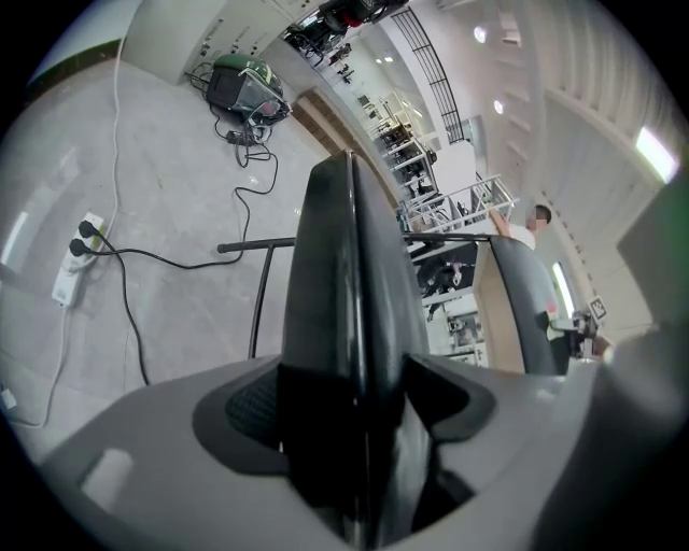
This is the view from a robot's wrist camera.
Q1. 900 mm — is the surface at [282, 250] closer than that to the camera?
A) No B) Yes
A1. B

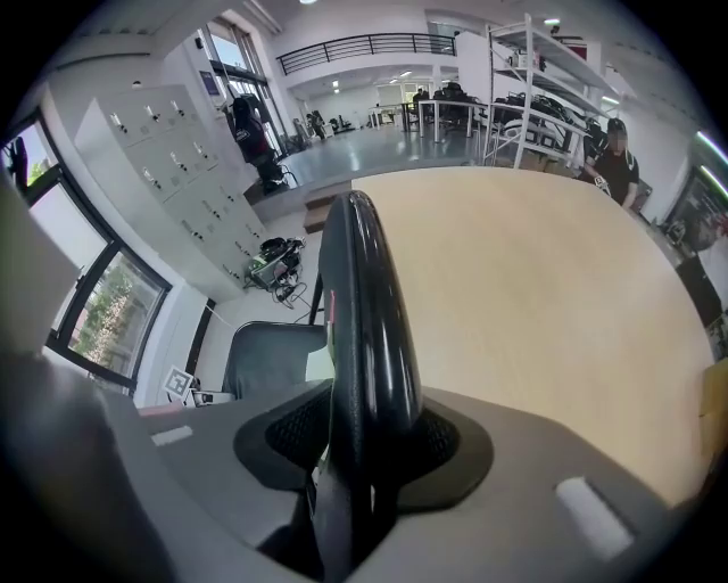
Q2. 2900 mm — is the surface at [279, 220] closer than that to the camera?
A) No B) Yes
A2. B

